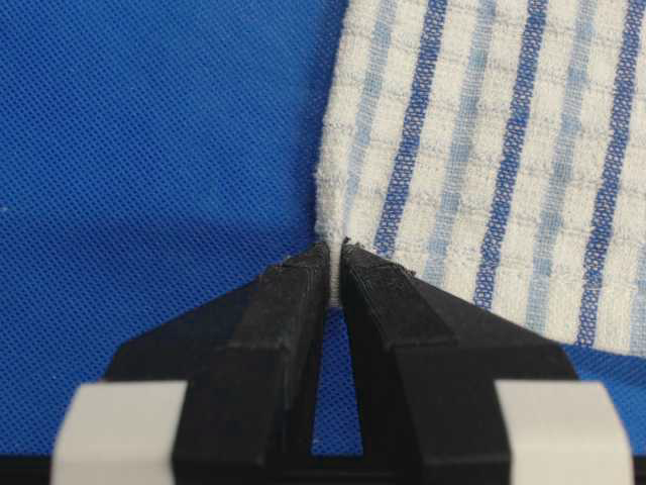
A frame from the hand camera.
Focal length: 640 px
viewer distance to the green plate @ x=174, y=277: Green plate not found.
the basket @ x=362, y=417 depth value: Basket not found.
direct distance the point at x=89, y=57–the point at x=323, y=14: 64mm.
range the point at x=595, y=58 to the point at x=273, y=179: 94mm.
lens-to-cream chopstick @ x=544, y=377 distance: No cream chopstick visible.
